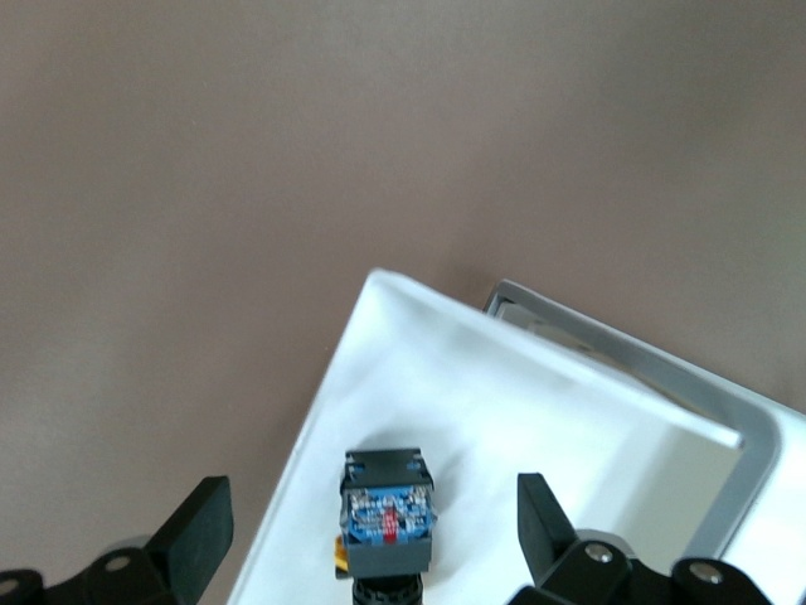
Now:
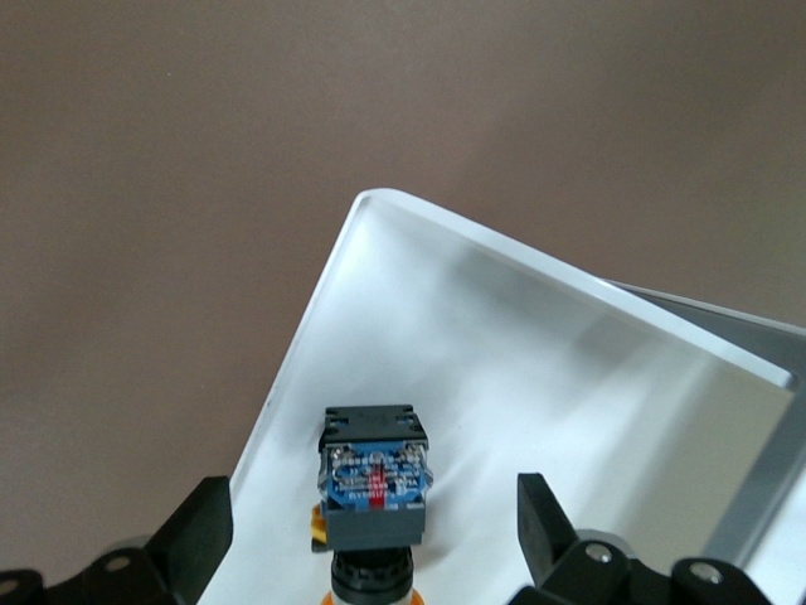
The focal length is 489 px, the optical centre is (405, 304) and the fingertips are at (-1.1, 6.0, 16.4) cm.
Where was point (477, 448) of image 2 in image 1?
[475, 480]
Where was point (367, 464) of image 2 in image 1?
[381, 506]
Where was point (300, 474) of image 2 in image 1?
[324, 507]
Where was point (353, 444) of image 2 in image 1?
[369, 490]
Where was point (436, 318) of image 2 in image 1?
[436, 375]
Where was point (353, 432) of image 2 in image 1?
[368, 479]
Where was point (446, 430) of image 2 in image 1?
[450, 468]
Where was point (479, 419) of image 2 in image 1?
[479, 457]
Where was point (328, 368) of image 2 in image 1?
[344, 417]
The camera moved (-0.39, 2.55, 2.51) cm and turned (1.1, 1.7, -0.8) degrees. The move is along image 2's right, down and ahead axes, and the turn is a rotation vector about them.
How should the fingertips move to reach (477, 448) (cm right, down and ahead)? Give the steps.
Same point in image 1: (475, 480)
Lens distortion: small
Without the rotation = (475, 480) rotated by (-1.1, -1.7, 0.8) degrees = (458, 491)
Disparity in y = 491 - 448 = 43 px
Pixels from centre = 491 - 304 = 187 px
Depth = (focal length × move down - pixels from centre × move ahead) / disparity = (489 × 2.55 - 187 × 2.51) / 43 = (1246.95 - 469.37) / 43 = 777.58 / 43 = 18.1 cm
Right of the camera = (x - centre x) × depth / focal length = (477 - 405) × 18.1 / 489 = 2.7 cm
Down from the camera = (y - centre y) × depth / focal length = (448 - 304) × 18.1 / 489 = 5.3 cm
From the fingertips = (right, down, depth) - fingertips = (2.7, 5.3, 18.1) - (-1.1, 6.0, 16.4) = (3.8, -0.7, 1.7) cm
If I closed now, would that point be between the fingertips? no
